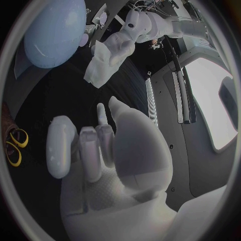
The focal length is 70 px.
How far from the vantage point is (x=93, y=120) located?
676 millimetres

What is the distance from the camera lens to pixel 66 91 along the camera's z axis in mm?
523

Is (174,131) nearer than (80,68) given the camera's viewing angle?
No

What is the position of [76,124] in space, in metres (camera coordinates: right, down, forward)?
(-0.385, 0.027, 0.547)

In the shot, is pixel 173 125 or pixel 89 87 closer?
pixel 89 87

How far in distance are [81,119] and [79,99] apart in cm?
17.5

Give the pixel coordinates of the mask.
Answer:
[100,67]

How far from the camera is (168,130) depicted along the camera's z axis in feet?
3.996

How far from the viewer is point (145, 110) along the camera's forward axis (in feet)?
5.782

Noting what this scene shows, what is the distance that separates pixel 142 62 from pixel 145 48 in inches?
18.00

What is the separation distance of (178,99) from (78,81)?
958 millimetres

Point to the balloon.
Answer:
[52, 30]

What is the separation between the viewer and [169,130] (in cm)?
119.5

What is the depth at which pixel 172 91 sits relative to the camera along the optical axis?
1.408 meters

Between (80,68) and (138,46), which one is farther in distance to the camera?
(138,46)

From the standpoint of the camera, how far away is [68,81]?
0.552 metres

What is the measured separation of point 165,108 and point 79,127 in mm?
1816

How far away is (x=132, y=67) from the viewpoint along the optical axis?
6.425 ft

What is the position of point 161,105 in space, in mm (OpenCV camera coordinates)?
(1160, -323, 1606)
